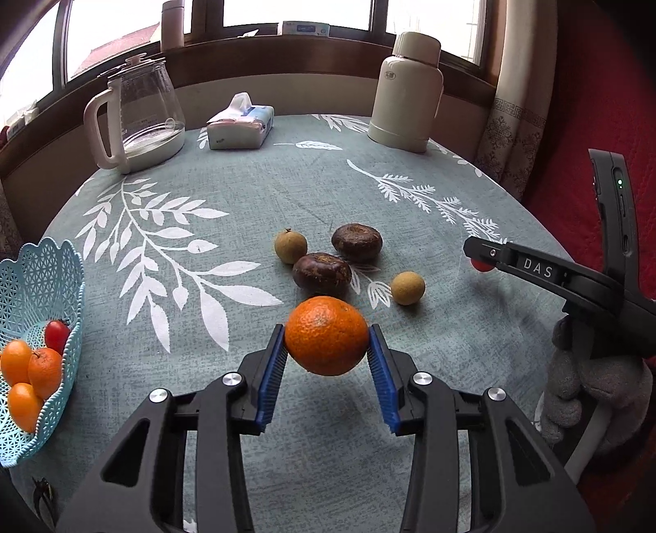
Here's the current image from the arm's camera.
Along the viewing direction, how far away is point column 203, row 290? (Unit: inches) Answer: The depth is 7.0 inches.
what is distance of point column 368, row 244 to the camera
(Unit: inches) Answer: I'd estimate 7.8 inches.
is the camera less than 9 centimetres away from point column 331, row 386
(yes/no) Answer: no
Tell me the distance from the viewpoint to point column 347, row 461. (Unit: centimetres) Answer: Its depth is about 10.8 centimetres.
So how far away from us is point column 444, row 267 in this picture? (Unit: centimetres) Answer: Roughly 22.2 centimetres.
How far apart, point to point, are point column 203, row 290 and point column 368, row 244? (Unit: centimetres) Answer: Roughly 13.5 centimetres.
